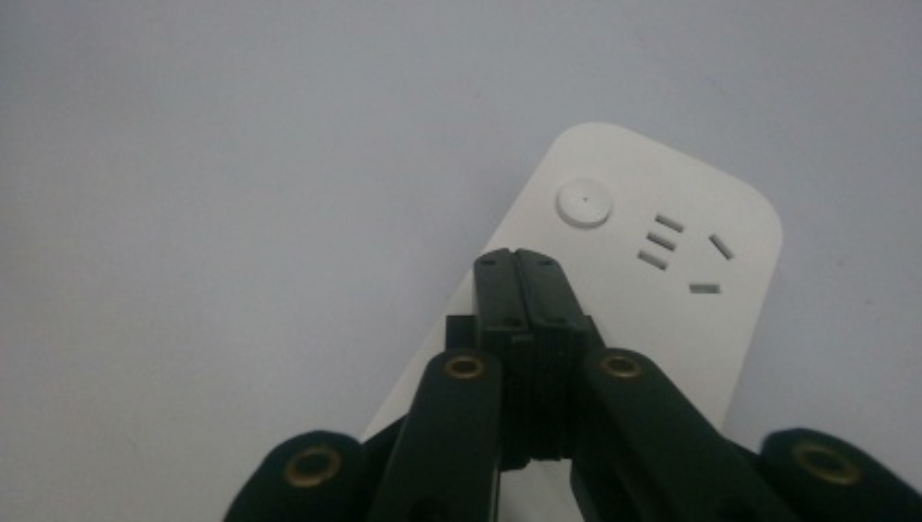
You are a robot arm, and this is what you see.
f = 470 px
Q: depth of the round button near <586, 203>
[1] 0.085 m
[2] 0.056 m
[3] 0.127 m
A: 3
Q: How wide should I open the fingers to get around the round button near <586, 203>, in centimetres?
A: 1.5 cm
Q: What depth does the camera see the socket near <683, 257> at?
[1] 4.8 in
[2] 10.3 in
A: 1
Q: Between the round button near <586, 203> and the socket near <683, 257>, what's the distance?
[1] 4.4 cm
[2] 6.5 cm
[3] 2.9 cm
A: 3
